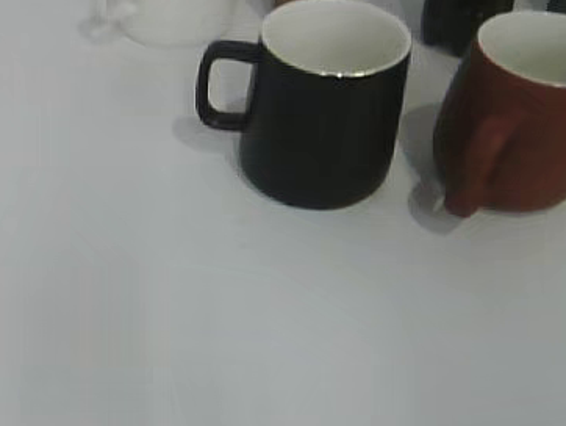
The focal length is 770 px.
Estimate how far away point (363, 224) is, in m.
0.437
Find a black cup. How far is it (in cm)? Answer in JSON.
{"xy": [319, 101], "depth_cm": 40.0}
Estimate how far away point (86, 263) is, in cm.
41.5
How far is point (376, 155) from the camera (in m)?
0.427
